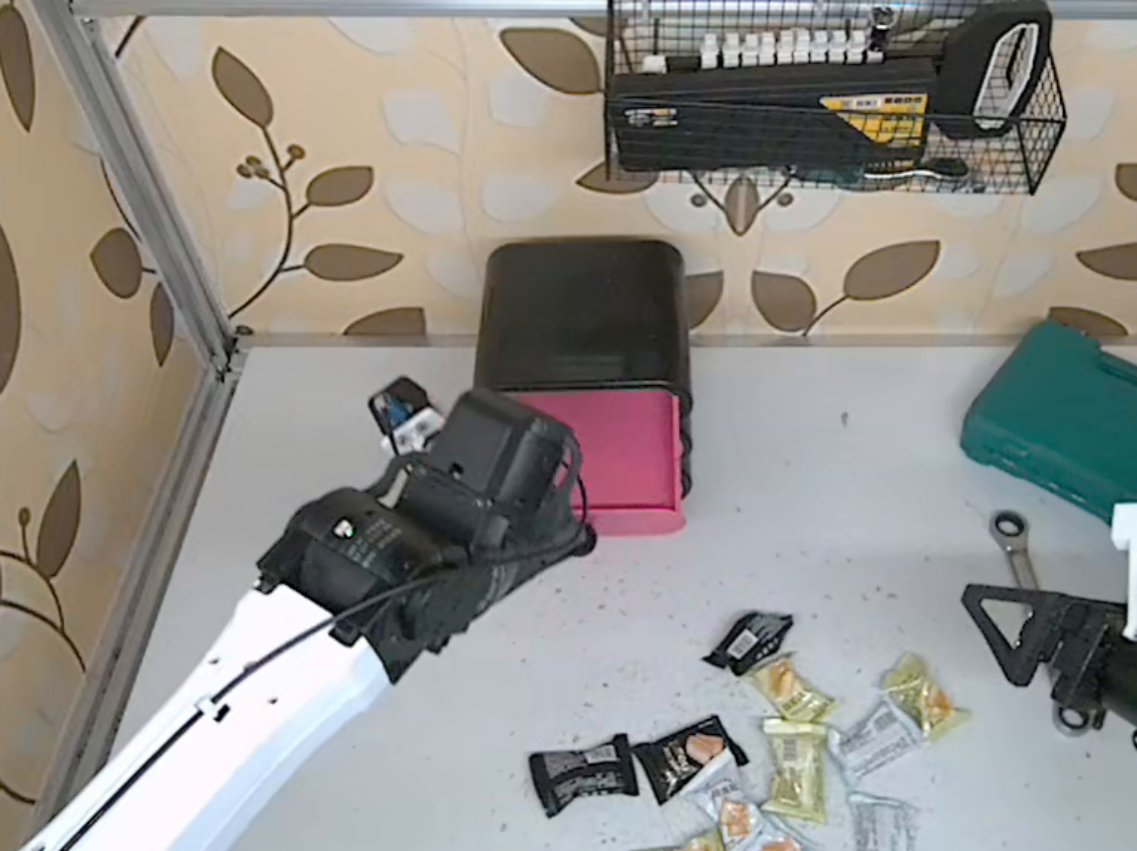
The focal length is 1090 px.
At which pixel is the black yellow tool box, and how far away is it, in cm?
(904, 109), 83.3 cm
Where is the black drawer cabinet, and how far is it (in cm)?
(559, 314), 107.3 cm
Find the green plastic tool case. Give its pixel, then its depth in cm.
(1081, 422), 108.9 cm
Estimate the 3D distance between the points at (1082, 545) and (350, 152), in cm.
80.7
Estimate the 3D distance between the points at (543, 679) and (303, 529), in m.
0.504
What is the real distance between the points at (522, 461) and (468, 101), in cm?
58.7
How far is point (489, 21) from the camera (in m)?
0.974
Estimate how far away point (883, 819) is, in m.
0.876
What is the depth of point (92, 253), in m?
1.036
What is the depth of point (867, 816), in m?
0.877
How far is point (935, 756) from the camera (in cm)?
92.0
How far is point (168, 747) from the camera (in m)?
0.443
